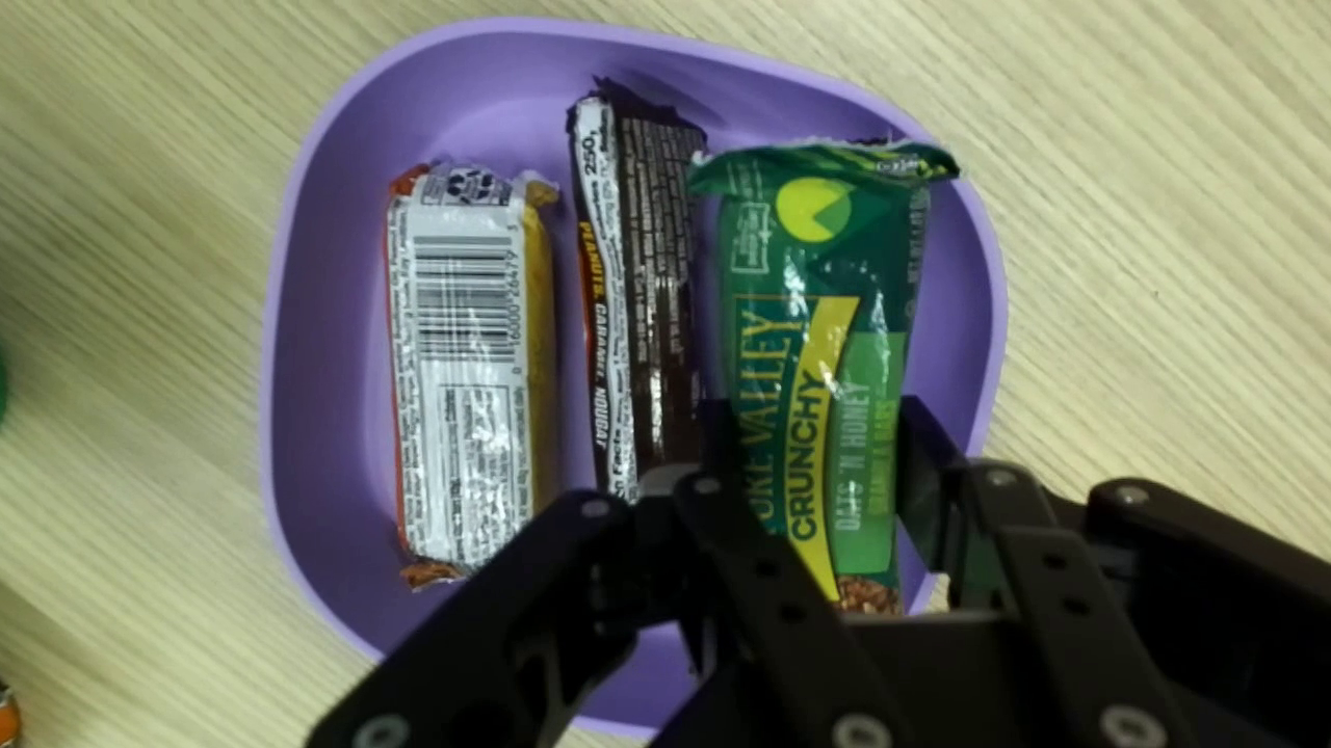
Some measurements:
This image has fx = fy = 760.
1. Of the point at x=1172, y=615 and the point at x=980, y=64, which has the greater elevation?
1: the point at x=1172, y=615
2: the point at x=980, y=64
1
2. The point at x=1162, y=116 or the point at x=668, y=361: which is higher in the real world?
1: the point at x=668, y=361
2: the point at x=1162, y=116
1
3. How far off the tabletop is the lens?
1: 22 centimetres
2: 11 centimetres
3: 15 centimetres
1
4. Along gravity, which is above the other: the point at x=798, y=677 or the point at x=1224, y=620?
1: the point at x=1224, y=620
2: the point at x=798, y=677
2
